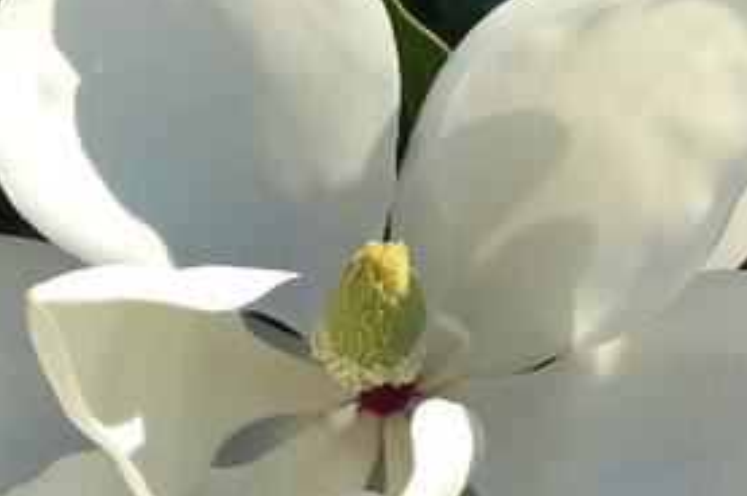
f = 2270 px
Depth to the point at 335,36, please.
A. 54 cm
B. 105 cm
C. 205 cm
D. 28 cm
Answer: A
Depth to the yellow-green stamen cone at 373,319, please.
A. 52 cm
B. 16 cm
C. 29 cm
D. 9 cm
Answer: A
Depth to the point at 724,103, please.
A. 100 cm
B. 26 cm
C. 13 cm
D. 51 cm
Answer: D
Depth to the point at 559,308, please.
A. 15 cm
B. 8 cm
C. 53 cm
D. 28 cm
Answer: C
